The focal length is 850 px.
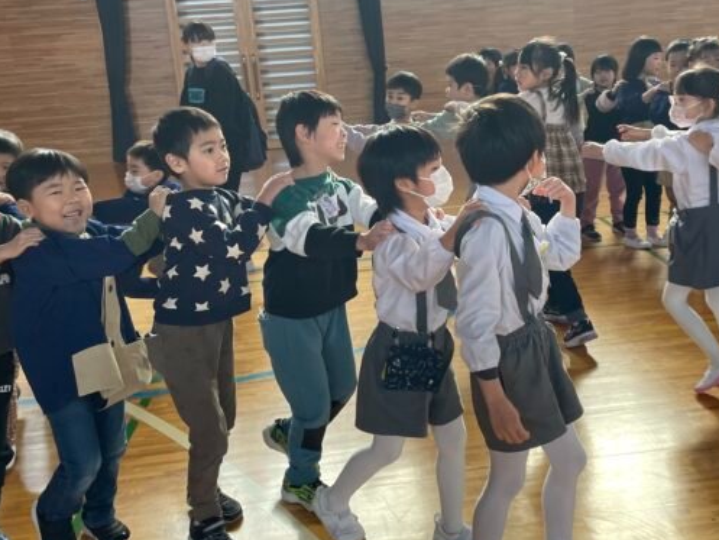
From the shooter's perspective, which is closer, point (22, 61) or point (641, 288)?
point (641, 288)

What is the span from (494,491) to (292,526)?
87cm

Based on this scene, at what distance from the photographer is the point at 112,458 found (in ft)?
8.73

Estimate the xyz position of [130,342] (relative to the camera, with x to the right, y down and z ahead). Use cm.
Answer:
(-68, 22, 263)

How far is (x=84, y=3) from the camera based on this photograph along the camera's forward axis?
10941 mm

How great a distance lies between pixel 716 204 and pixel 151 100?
9.40m

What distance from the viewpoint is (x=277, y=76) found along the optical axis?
11355 mm

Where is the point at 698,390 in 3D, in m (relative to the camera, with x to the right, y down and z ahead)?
(1.38, 0.49, 3.36)

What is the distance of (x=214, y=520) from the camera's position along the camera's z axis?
2.60 meters

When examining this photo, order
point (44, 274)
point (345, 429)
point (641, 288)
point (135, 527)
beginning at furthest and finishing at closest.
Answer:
point (641, 288), point (345, 429), point (135, 527), point (44, 274)

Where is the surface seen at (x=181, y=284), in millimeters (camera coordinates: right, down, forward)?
(-479, 37, 2351)

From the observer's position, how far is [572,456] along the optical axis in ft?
6.97

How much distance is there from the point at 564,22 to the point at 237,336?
8.28 m

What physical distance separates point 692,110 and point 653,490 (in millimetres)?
1379

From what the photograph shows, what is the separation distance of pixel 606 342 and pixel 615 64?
8.70 ft

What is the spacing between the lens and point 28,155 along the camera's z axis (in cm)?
234

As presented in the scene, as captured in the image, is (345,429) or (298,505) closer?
(298,505)

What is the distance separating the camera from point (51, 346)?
2.39 metres

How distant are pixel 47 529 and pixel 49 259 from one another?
870 millimetres

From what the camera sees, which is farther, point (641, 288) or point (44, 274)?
point (641, 288)

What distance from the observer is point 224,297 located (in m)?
2.38

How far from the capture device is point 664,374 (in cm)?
360

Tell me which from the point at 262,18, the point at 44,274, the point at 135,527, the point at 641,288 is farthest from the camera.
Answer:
the point at 262,18
